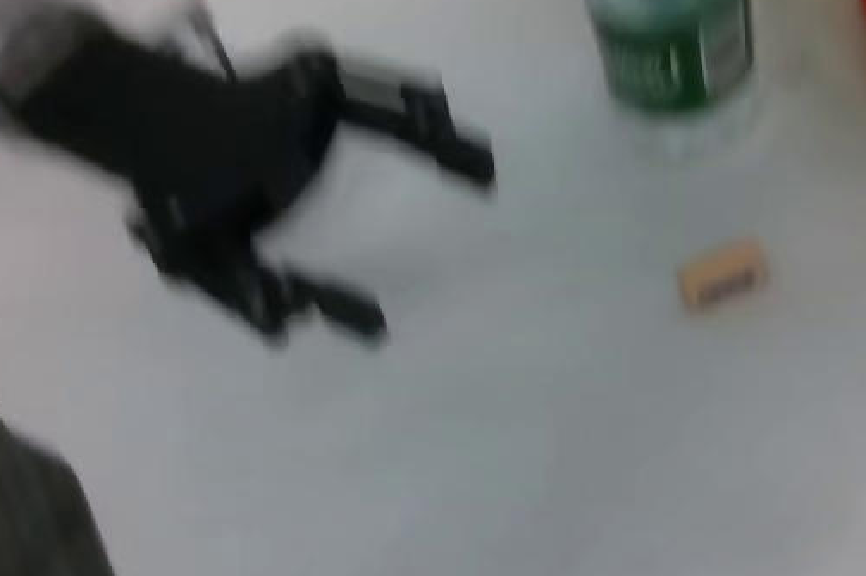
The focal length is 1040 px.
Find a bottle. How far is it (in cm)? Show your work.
Position in the image: (675, 47)
Edges: (606, 74), (752, 66)
Apparent size = √((752 - 606)² + (74 - 66)²) = 146 px
Actual size ≈ 5.5 cm
Depth = focal length · actual size / apparent size = 1040 · 5.5 / 146 = 39.2 cm
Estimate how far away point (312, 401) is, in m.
0.398
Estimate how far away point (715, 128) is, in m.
0.408
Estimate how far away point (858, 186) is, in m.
0.393
